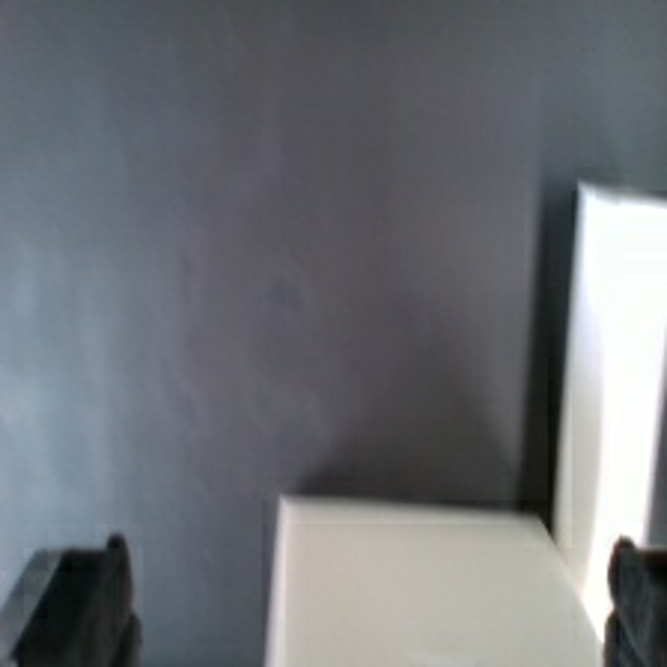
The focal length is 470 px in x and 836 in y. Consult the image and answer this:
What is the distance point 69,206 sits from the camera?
194 mm

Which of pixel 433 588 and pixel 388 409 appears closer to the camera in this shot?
pixel 433 588

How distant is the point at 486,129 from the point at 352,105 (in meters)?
0.055

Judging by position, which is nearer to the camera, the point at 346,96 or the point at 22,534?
the point at 346,96

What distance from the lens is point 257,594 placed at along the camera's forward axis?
0.725ft

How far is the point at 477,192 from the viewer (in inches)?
7.71

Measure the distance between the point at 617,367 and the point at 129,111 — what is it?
0.198m

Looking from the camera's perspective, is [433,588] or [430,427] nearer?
[433,588]

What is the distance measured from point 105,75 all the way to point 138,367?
0.068 m

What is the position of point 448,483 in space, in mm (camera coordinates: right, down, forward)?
(50, 40, 215)

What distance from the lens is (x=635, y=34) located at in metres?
0.188

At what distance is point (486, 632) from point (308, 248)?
109 millimetres

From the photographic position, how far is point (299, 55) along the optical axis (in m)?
0.187

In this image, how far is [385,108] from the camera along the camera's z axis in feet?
0.625

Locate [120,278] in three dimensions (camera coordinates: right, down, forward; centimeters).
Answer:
(-9.2, -1.2, 19.9)

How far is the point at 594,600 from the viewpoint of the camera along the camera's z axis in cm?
19.3

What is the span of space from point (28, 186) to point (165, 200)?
55 mm

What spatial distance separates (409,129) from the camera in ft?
0.629

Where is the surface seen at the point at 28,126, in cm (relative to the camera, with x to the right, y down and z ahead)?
(-12.4, -4.6, 18.9)

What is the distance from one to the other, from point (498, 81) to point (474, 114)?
0.011 metres

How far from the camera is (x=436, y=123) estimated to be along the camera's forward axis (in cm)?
19.2
